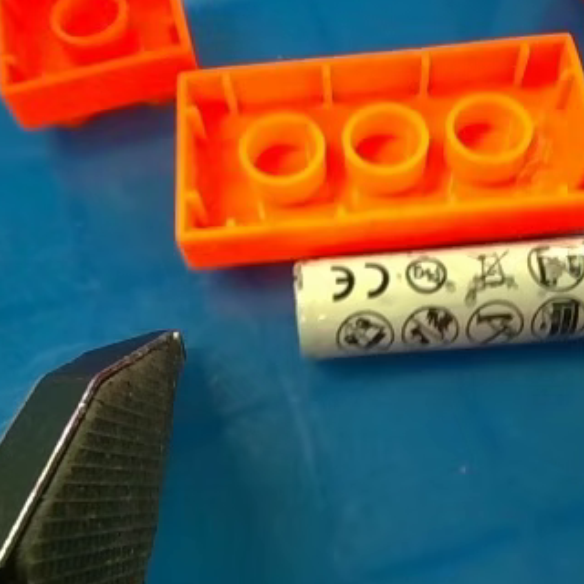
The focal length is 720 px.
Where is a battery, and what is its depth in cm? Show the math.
Location: (559, 287)
Endpoints: (469, 247), (477, 345)
Size in pixels = sqrt((477 - 469)^2 + (345 - 247)^2) = 98 px
Physical size ≈ 1.4 cm
Distance = focal length * physical size / size in pixels = 720 * 1.4 / 98 = 10.3 cm
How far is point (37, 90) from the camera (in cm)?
11.5
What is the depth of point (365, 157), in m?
0.11
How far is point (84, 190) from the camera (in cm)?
12.3
